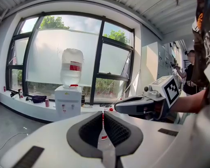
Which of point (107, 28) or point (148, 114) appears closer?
point (148, 114)

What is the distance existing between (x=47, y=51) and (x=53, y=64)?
33.6 cm

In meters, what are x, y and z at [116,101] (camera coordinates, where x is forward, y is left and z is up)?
(1.631, -0.309, -0.470)

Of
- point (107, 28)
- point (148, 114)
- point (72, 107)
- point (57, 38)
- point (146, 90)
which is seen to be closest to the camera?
point (148, 114)

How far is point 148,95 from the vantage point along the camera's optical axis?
7.00 inches

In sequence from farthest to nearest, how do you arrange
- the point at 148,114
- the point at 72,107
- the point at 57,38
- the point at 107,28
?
the point at 107,28
the point at 57,38
the point at 72,107
the point at 148,114

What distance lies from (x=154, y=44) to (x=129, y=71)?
33.43 inches

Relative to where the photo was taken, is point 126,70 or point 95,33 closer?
point 95,33

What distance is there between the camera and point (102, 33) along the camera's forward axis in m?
1.145

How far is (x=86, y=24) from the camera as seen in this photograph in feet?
3.454

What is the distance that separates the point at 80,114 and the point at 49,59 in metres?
1.261

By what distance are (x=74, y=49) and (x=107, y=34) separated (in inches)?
44.10

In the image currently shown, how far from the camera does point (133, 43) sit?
1.414 metres

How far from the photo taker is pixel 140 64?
126.3cm

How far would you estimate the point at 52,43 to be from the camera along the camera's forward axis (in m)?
0.926

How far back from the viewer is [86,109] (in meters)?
1.125

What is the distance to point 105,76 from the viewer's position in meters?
1.354

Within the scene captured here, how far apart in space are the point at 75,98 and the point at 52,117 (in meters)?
0.787

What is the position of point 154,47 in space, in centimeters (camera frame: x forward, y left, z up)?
(90.0, -96.6, 70.0)

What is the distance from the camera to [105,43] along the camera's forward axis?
1242mm

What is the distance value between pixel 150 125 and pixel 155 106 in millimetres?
127

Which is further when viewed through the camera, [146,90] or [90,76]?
[90,76]

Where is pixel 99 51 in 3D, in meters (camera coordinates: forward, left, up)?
(1.193, 0.108, 0.682)
